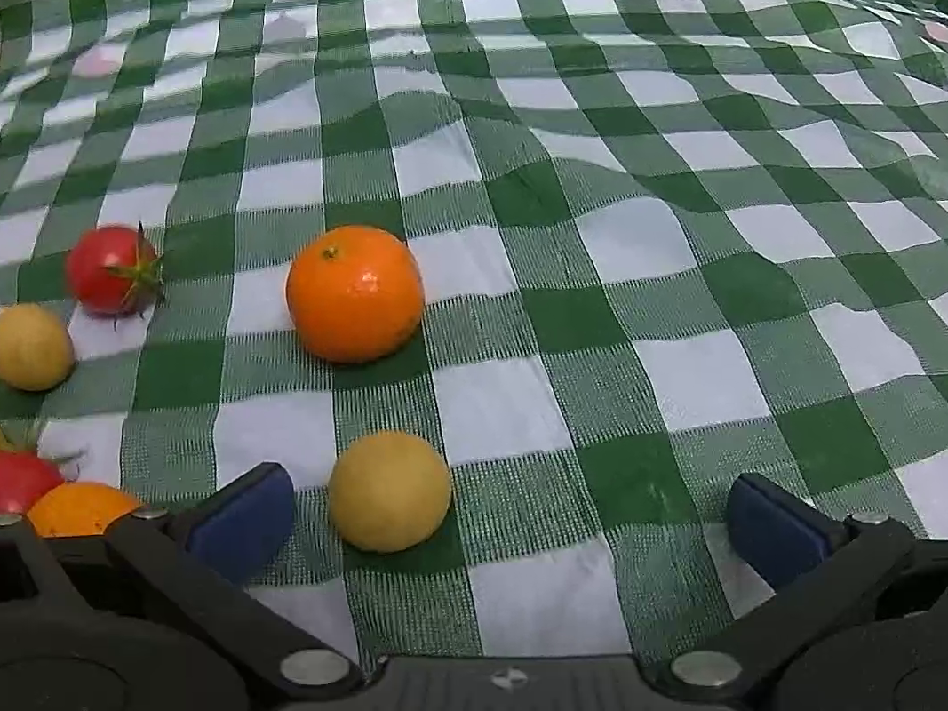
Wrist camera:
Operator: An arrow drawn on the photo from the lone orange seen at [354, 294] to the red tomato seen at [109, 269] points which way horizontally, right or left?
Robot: left
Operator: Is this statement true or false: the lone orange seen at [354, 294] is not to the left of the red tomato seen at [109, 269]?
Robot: true
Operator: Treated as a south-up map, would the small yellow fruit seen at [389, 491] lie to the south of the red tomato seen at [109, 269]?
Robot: no
